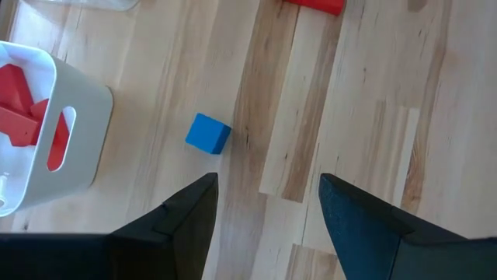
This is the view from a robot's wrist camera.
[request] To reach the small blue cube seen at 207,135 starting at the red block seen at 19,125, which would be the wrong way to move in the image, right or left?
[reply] left
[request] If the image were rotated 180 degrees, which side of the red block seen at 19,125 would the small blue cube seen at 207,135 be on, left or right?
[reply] left
